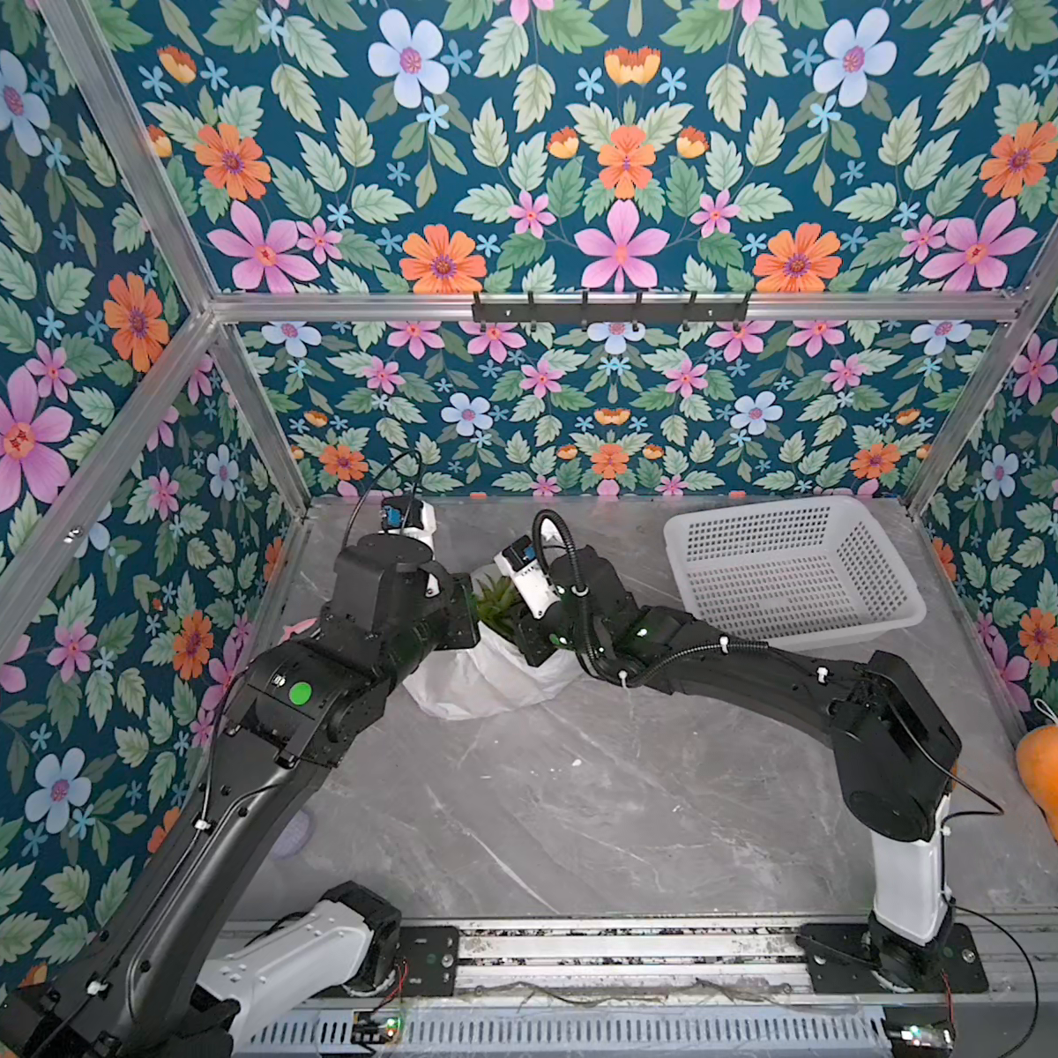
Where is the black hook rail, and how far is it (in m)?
(694, 310), 0.931 m
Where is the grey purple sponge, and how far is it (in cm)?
(294, 836), 81.6 cm
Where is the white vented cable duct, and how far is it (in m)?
(781, 1031), 0.712 m
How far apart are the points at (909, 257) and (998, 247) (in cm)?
11.4
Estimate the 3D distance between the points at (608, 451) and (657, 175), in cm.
46.4
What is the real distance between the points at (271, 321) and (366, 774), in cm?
68.8
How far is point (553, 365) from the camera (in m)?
1.049
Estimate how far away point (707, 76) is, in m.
0.737
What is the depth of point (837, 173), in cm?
82.5
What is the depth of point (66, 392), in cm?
71.9
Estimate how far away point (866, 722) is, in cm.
48.9
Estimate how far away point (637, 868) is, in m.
0.822
